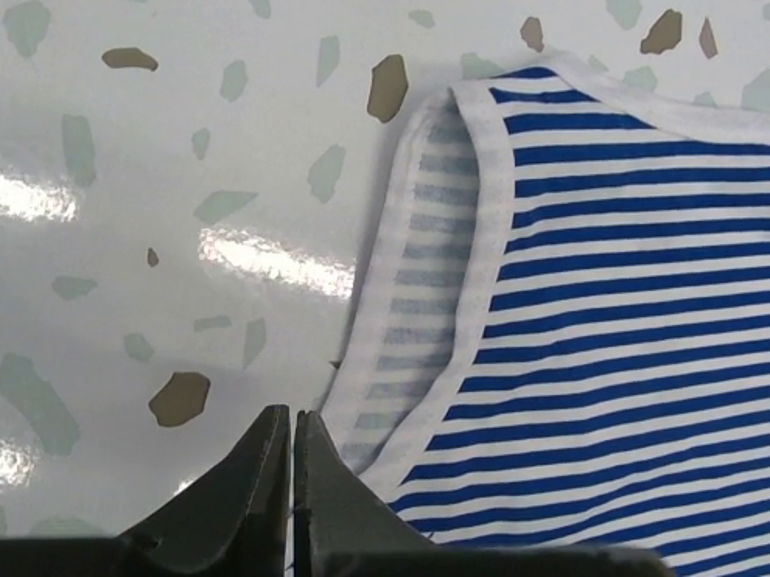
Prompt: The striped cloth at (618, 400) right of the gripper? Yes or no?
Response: Yes

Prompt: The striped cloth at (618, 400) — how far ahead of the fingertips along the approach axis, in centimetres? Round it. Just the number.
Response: 4

